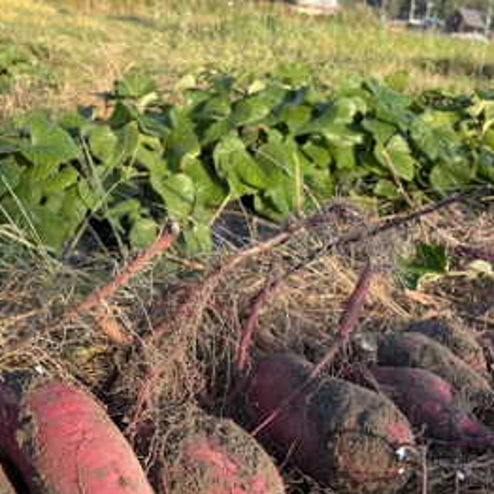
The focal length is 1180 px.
Report the depth value at the green leaf near 48,142.
[A] 1.5 m
[B] 0.7 m
[C] 3.3 m
[D] 7.1 m
A
